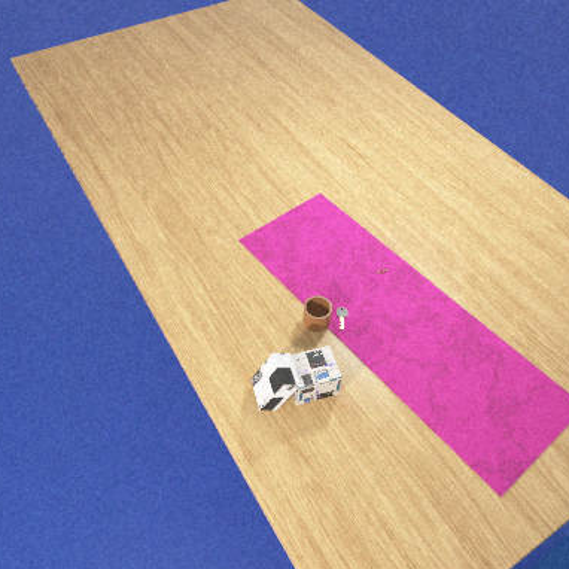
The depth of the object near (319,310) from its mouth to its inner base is 34 millimetres.
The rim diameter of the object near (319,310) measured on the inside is 39 millimetres.
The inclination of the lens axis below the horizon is 53°.
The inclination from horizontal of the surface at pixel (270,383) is 61°.
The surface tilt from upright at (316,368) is 90°.
